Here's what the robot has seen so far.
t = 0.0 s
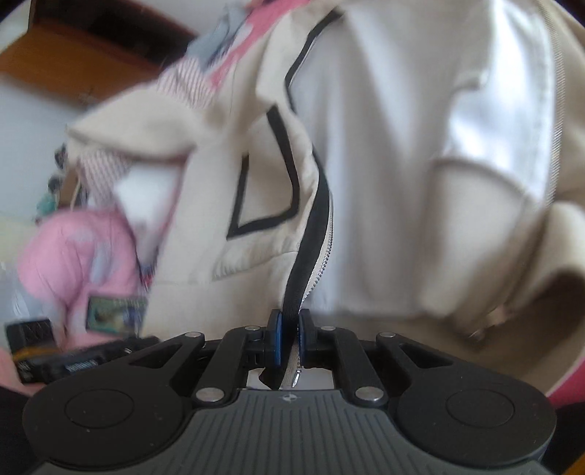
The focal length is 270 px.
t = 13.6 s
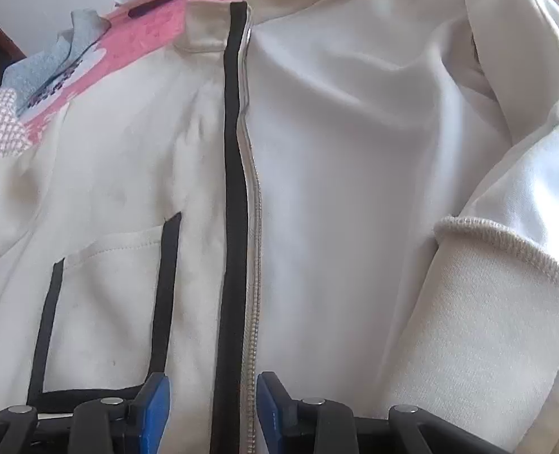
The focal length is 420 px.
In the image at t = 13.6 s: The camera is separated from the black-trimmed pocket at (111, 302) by 25 cm.
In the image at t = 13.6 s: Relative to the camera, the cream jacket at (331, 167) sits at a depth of 24 cm.
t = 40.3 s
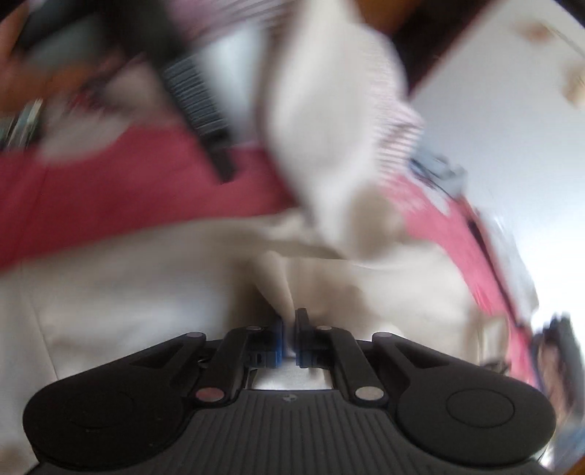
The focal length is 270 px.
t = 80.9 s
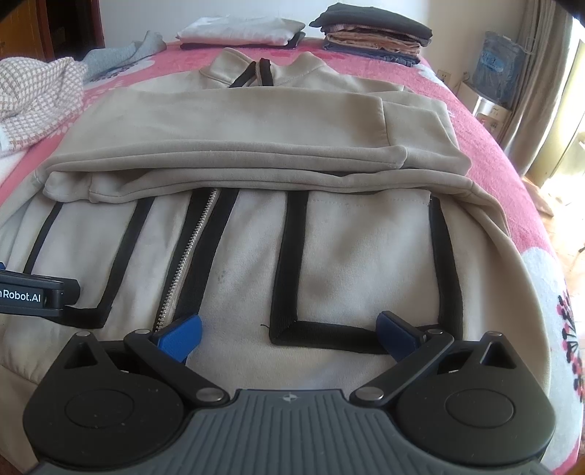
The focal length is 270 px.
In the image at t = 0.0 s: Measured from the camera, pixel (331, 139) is 25 cm away.
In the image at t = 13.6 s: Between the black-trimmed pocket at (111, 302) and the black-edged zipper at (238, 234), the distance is 9 cm.
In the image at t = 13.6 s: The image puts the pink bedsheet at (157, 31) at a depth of 53 cm.
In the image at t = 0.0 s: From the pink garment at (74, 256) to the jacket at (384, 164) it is 50 cm.
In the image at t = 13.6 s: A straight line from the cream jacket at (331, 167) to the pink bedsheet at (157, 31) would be 43 cm long.
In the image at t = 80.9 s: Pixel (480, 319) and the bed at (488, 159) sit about 23 cm from each other.
